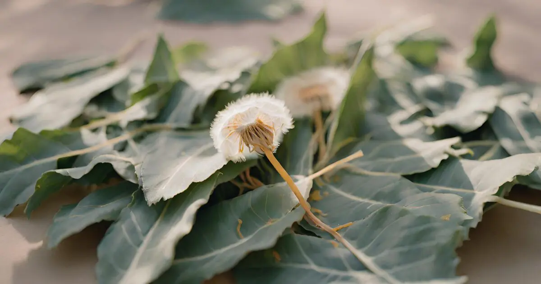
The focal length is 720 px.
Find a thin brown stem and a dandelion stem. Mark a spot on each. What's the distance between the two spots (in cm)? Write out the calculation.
Thin brown stem: pixel (319, 135), depth ≈ 42.7 cm
Dandelion stem: pixel (336, 164), depth ≈ 39.2 cm
Gap in the image plane ≈ 1.8 cm
Depth gap = 42.7 - 39.2 = 3.5 cm
Straight-line distance = sqrt(gap in the image plane^2 + depth gap^2) = sqrt(1.8^2 + 3.5^2) = 3.9 cm
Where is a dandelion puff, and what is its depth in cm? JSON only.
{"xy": [315, 97], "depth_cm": 43.7}
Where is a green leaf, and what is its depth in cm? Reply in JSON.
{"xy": [381, 197], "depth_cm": 37.9}
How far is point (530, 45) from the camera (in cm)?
55.4
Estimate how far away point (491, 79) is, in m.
0.490
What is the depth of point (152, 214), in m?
0.366
